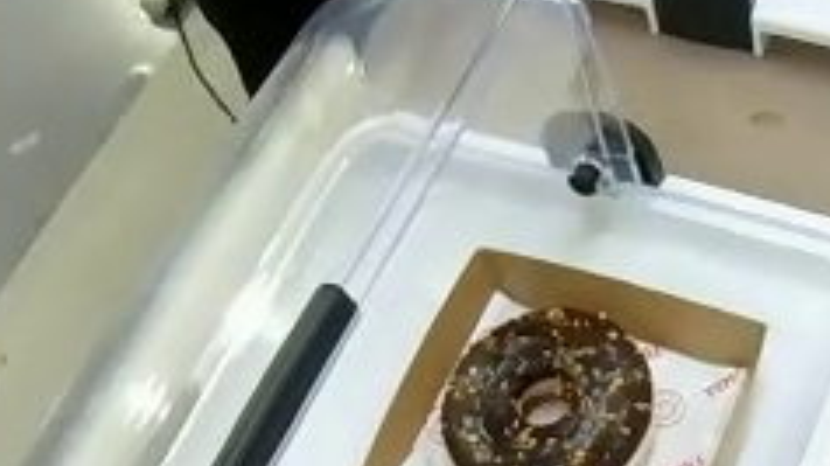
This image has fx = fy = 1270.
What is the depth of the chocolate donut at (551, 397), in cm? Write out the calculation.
True size ≈ 9.1 cm
Edges: (451, 457), (642, 361)
Apparent size = √((642 − 451)² + (457 − 361)²) = 214 px
Depth = focal length × true size ÷ apparent size = 1270 × 9.1 ÷ 214 = 54.0 cm
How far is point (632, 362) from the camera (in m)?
0.536
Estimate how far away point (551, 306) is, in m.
0.561
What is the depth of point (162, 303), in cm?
43.7
